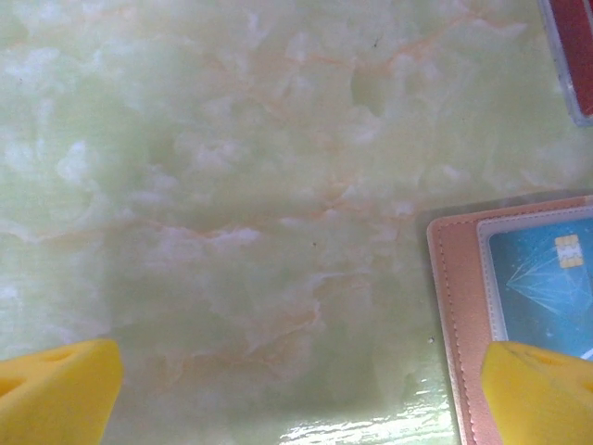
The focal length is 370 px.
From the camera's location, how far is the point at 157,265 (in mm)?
128

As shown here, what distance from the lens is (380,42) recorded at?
14.0 cm

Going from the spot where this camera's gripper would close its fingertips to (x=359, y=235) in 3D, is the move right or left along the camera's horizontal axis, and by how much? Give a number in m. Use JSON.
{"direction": "right", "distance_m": 0.022}

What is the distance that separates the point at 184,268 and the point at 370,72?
10.0cm

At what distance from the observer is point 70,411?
76 millimetres

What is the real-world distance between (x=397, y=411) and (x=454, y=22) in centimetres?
14.8

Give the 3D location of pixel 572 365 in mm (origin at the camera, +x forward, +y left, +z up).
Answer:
(73, -56, -29)

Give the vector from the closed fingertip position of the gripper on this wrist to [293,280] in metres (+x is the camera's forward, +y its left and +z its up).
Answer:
(0.035, 0.002, 0.009)

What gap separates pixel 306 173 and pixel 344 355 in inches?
2.62

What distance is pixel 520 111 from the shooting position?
14.0 cm

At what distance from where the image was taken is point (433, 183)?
5.34 inches

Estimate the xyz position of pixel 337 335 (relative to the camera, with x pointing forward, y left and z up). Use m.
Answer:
(0.129, -0.015, -0.040)

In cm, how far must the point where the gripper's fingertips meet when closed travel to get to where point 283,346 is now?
3.6

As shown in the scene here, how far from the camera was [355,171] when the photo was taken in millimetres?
135

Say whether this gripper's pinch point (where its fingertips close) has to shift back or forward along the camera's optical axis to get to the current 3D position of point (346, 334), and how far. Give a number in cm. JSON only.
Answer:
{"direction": "forward", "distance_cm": 3.4}

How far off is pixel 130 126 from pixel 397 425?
0.14 metres

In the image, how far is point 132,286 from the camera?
127 millimetres

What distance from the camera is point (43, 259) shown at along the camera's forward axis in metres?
0.13

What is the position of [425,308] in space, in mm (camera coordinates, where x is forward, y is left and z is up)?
(131, -47, -31)

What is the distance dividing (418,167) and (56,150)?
13.3cm

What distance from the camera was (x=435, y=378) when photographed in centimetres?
12.9

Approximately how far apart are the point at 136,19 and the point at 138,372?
0.424 feet
